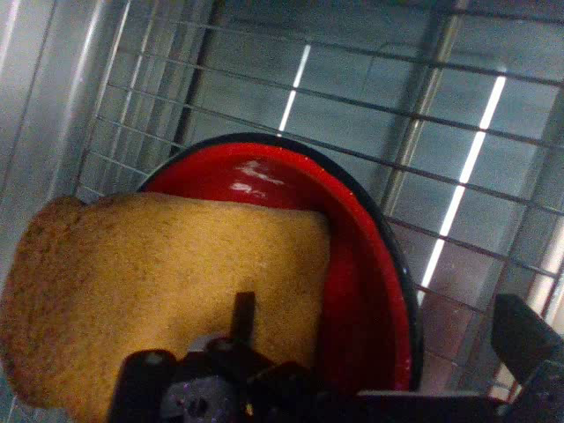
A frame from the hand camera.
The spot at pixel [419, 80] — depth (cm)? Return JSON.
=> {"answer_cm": 28.7}
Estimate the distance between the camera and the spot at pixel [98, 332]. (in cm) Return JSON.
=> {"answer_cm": 22.6}
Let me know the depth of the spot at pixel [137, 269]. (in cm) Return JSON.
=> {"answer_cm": 22.8}
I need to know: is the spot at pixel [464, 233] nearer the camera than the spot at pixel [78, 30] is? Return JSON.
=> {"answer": true}
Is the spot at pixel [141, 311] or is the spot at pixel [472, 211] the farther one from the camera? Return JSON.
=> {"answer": "spot at pixel [472, 211]"}
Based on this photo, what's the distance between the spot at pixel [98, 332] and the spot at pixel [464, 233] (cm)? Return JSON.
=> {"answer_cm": 18.1}
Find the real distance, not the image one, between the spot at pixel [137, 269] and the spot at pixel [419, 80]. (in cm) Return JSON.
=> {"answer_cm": 17.6}
